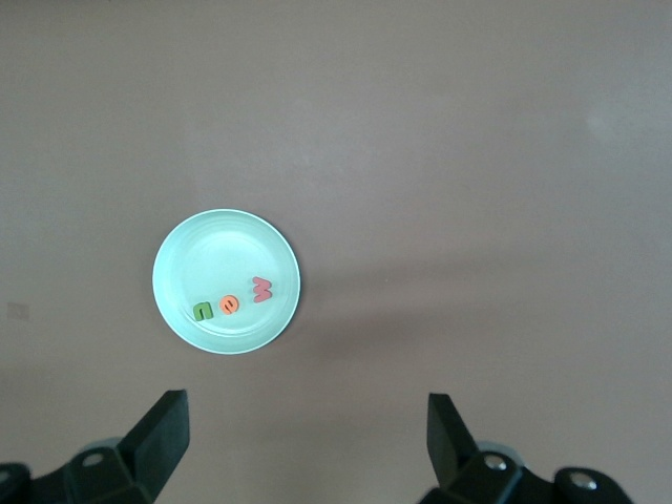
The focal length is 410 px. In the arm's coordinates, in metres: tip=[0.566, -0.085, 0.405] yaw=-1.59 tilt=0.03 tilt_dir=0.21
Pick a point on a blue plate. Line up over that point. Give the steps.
Blue plate: at (225, 278)
Spot straight below the gripper: (330, 271)
Gap right in the picture: about -0.147 m
Gap up in the picture: about -0.009 m
Picture right, in the arm's axes = (cos(yaw), sin(yaw)) = (cos(-1.59), sin(-1.59)) = (-0.019, -1.000)
Picture up, in the arm's axes = (-sin(yaw), cos(yaw)) = (1.000, -0.019)
Move = gap right * picture right + gap up * picture up = -0.147 * (-0.019, -1.000) + (-0.009) * (1.000, -0.019) = (-0.006, 0.147) m
New position = tip + move = (0.566, -0.085) + (-0.006, 0.147) = (0.560, 0.062) m
Distance to move = sqrt((-0.006)^2 + 0.147^2) = 0.147 m
Lined up already (within 0.02 m)? 0.147 >= 0.02, so no
